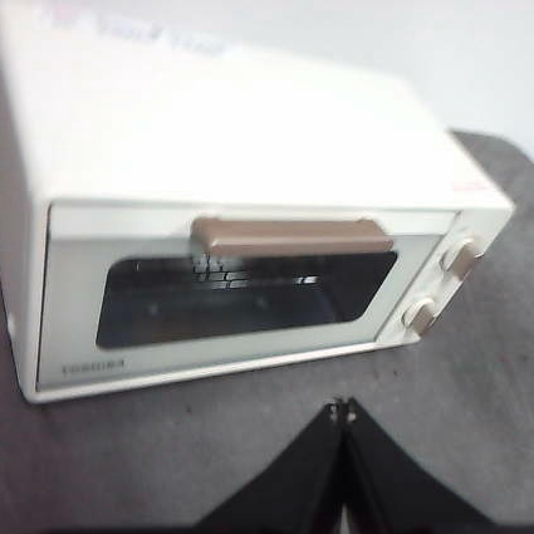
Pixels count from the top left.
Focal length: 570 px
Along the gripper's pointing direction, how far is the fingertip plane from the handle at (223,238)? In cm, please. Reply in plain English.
The approach-axis offset between the TCP and the handle at (223,238) is 21.0 centimetres.

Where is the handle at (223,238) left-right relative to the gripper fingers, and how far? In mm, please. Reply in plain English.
The side-to-side move that centers the gripper on the handle at (223,238) is 69 millimetres left.

